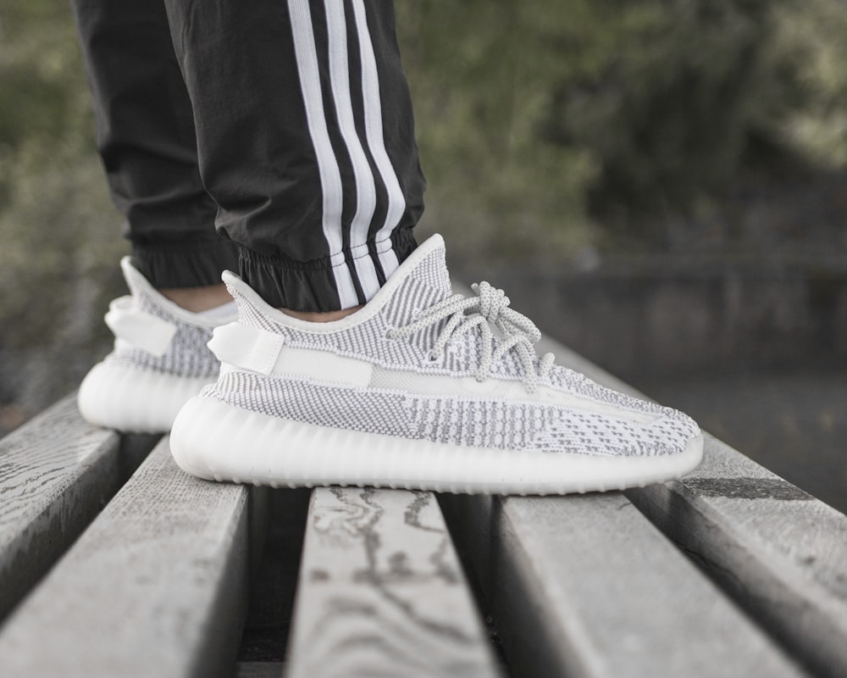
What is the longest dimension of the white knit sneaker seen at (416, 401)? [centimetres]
27.9
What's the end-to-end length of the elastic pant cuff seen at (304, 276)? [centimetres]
9.9
